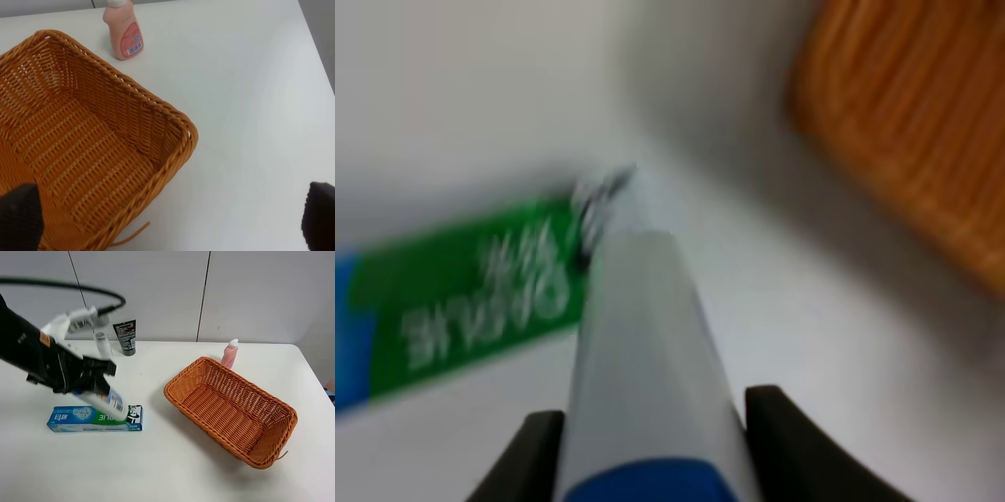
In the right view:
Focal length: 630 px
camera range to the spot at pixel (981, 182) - 31 cm
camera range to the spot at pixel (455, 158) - 23 cm
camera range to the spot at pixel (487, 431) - 29 cm
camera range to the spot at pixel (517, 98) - 24 cm
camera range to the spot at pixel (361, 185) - 22 cm
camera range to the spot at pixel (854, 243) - 32 cm
